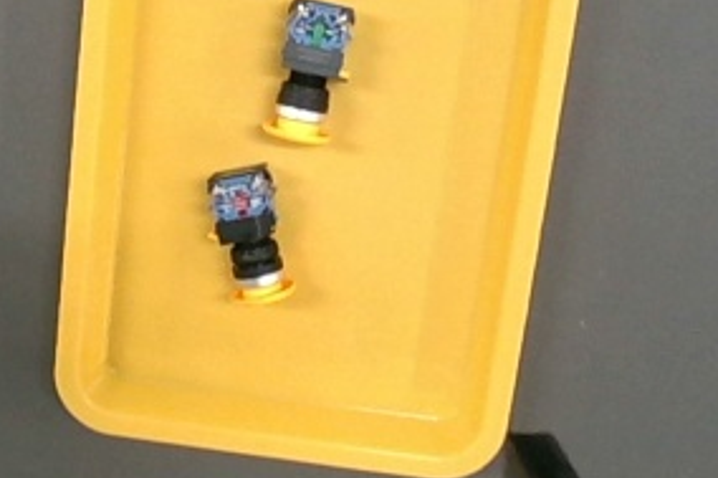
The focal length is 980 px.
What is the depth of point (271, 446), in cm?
57.6
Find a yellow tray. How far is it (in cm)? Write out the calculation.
Location: (383, 370)
Edges: (73, 139), (545, 197)
Size in pixels = sqrt((545 - 73)^2 + (197 - 139)^2) = 476 px
True size: about 26.3 cm
Depth = focal length * true size / size in pixels = 980 * 26.3 / 476 = 54.1 cm
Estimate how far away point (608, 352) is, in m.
0.580
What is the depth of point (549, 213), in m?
0.570
